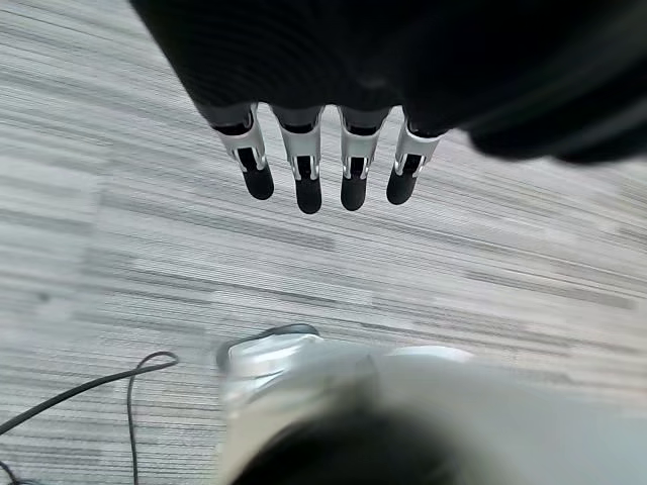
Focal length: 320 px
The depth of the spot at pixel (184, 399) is 20.2 in.
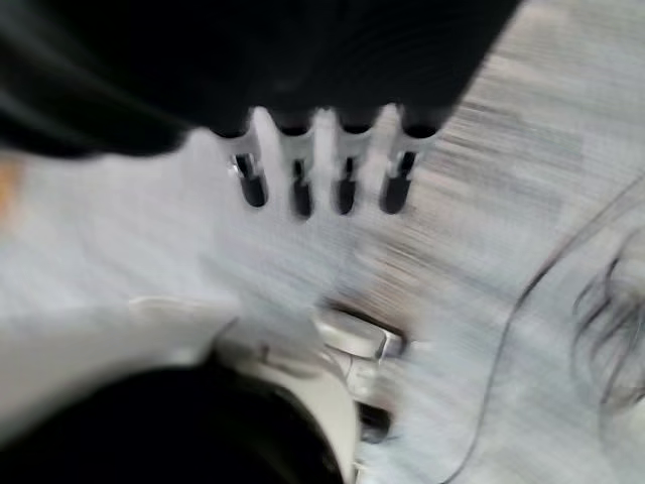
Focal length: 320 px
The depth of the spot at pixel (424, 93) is 2.3 in.
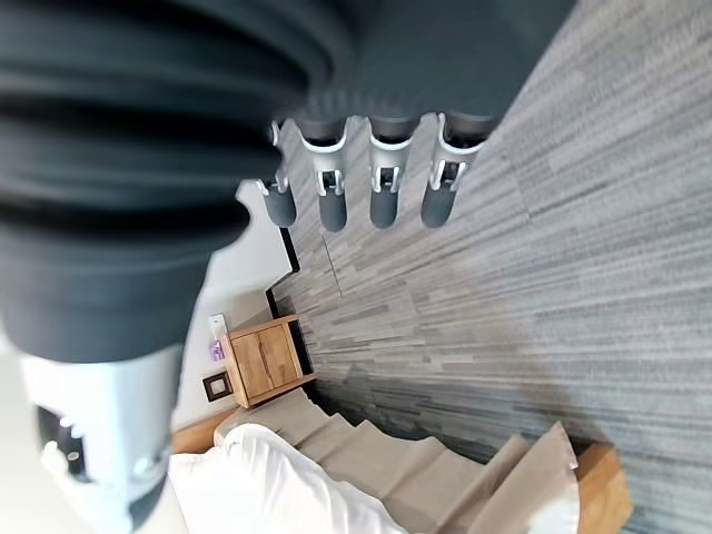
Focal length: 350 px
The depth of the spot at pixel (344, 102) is 2.9 in.
